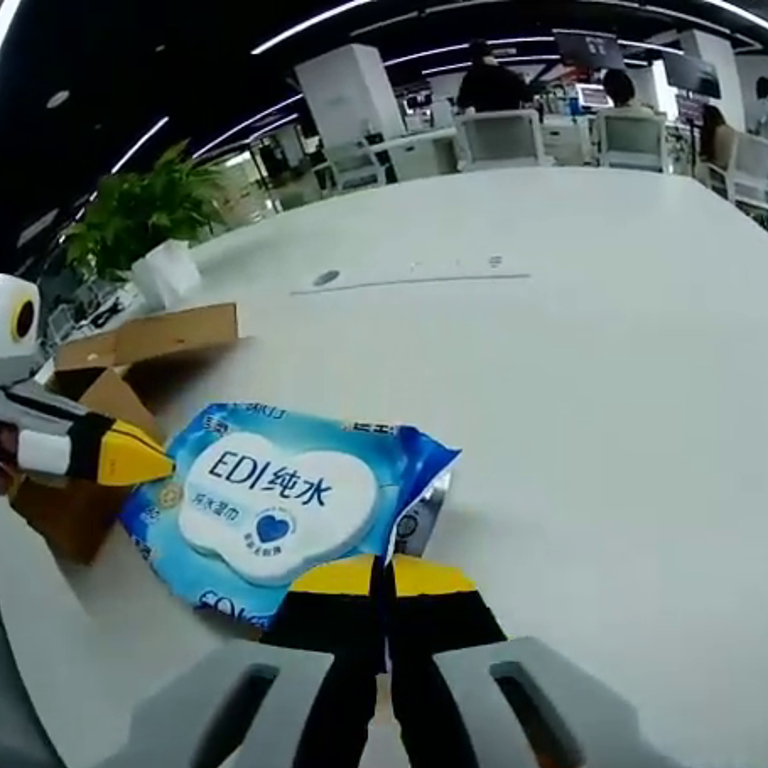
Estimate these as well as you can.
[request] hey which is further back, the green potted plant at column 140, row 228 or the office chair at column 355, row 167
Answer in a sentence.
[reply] The office chair sits farther back.
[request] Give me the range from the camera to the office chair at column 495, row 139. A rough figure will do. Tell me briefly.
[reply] Close to 145 cm.
